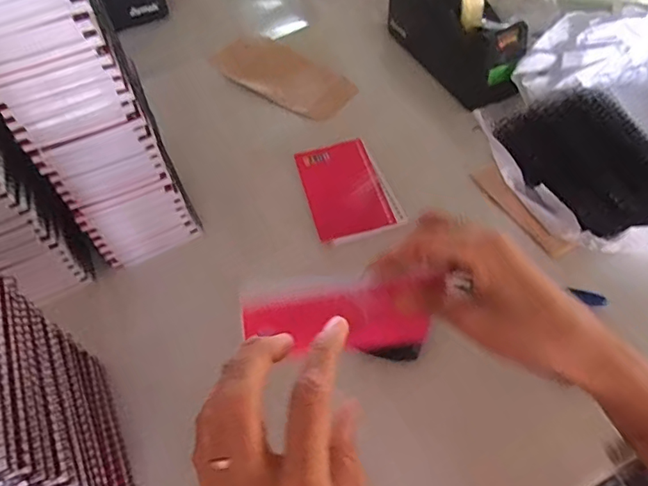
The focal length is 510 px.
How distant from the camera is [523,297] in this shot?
28.4cm

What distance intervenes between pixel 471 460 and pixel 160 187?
0.348m

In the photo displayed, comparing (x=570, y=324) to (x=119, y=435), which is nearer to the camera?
(x=570, y=324)

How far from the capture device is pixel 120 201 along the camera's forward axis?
0.461 meters

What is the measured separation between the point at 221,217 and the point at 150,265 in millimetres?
86

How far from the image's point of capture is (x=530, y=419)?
390mm

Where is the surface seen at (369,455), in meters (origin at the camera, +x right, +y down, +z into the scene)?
(0.035, 0.165, 0.396)

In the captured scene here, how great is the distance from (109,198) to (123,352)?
0.137 metres

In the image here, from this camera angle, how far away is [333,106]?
62.7 centimetres

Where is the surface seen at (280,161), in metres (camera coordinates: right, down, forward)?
(-0.049, -0.092, 0.576)

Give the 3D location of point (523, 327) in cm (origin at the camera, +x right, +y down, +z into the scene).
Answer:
(11.1, 4.7, 28.4)

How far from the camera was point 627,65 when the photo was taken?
552mm

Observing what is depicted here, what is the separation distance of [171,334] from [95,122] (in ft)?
0.630

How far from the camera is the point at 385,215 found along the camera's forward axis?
1.699ft

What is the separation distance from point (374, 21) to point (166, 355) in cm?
52.3

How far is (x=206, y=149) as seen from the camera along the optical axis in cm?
60.1

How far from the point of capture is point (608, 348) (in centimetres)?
27.5

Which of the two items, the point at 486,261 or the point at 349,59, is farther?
the point at 349,59

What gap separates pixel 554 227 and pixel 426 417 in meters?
0.218

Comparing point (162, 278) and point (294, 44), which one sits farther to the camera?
point (294, 44)

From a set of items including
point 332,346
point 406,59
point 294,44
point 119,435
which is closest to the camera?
point 332,346

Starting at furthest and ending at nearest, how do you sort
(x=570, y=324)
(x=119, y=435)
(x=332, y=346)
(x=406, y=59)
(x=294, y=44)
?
(x=294, y=44) → (x=406, y=59) → (x=119, y=435) → (x=570, y=324) → (x=332, y=346)

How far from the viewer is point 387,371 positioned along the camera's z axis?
0.421 meters
